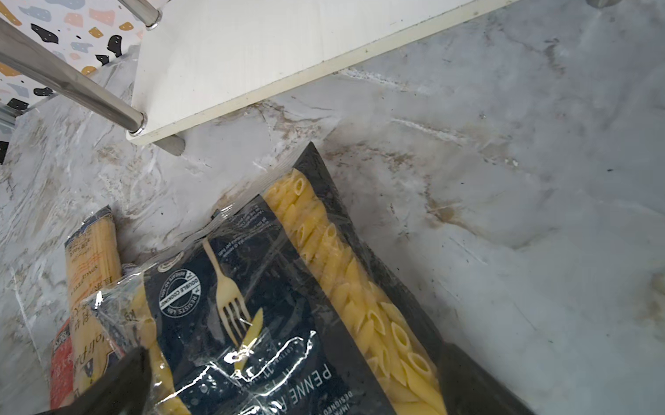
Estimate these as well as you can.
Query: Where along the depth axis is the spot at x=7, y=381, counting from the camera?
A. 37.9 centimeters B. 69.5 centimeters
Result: A
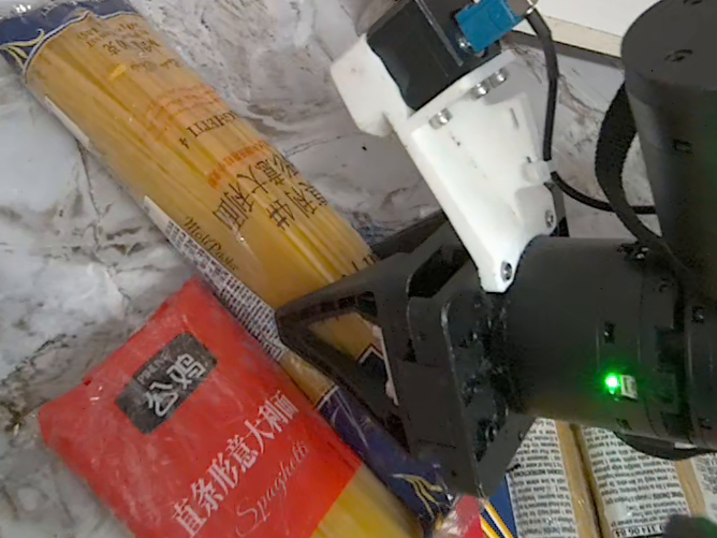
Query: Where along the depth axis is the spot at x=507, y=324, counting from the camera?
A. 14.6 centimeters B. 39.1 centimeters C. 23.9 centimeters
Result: C
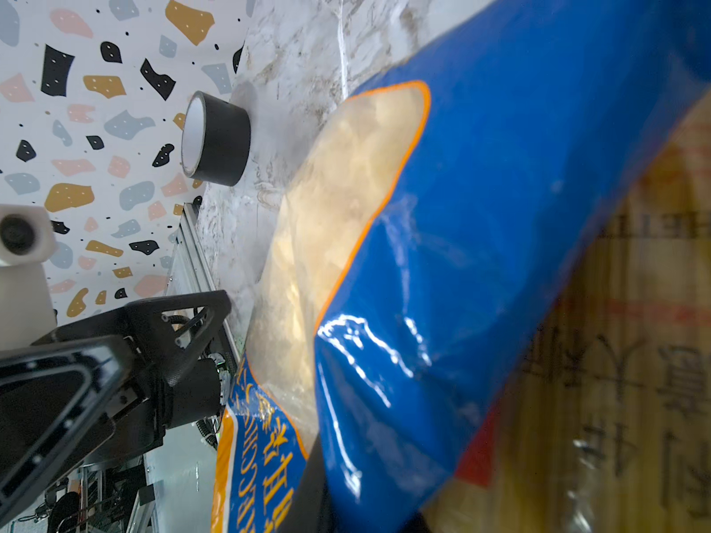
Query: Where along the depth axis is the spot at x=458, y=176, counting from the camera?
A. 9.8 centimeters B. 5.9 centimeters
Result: B
